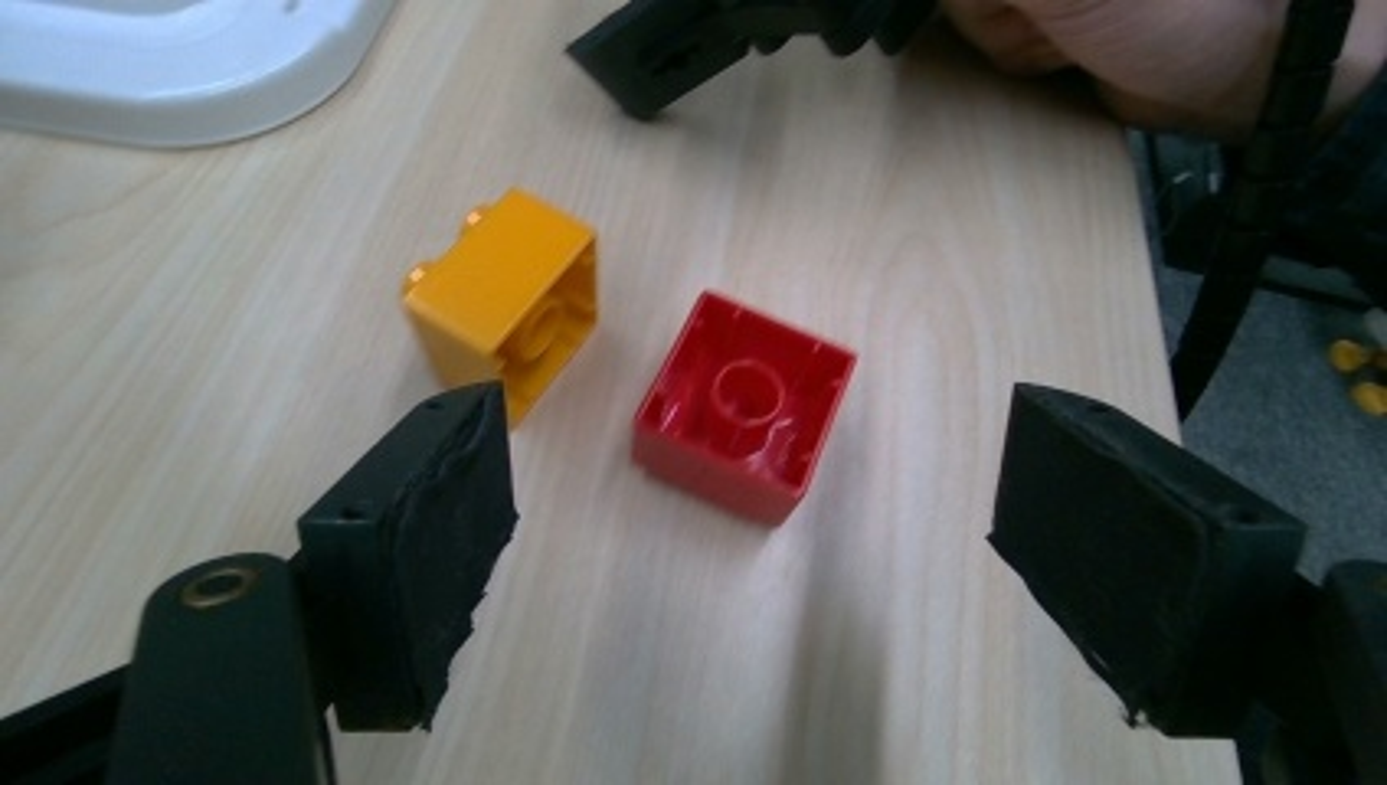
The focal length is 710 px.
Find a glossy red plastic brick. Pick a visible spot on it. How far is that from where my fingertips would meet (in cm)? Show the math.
Where the fingertips would meet: at (753, 439), depth ≈ 11.4 cm
Glossy red plastic brick: at (734, 417), depth ≈ 12.7 cm
Forward = object depth - fingertip depth = 12.7 - 11.4 = 1.3 cm
Right of the fingertips ≈ -0.2 cm
Down from the fingertips ≈ -0.3 cm
Distance = sqrt(forward^2 + right^2 + down^2) = sqrt(1.3^2 + (-0.2)^2 + (-0.3)^2) = 1.3 cm
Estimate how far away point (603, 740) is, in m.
0.12
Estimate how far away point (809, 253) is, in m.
0.17
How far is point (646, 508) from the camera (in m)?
0.14
